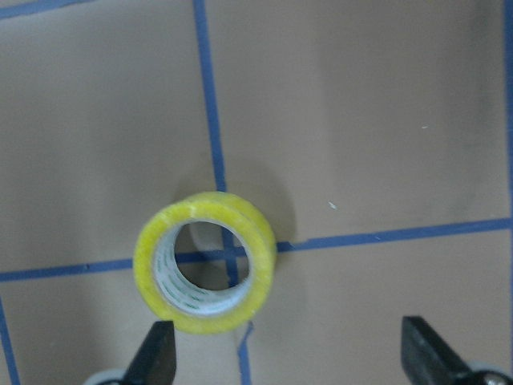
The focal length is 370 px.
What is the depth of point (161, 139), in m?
0.328
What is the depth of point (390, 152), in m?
0.313
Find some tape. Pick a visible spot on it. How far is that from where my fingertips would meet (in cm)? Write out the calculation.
Where the fingertips would meet: pixel (285, 326), depth ~ 16.0 cm
Tape: pixel (198, 310), depth ~ 30.7 cm
Ahead = object depth - fingertip depth = 30.7 - 16.0 = 14.7 cm
Right of the fingertips ~ -6.1 cm
Down from the fingertips ~ 4.0 cm
Total distance = sqrt(ahead**2 + right**2 + down**2) = sqrt(14.7**2 + (-6.1)**2 + 4.0**2) = 16.4 cm
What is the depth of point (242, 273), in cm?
34.1
